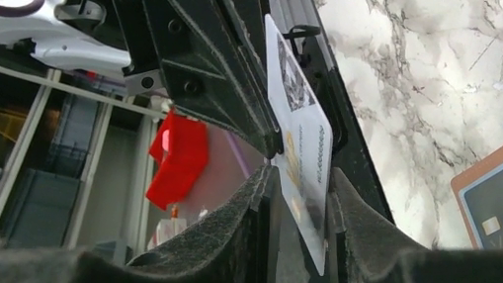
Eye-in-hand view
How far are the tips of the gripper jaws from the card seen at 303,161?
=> 0.9 cm
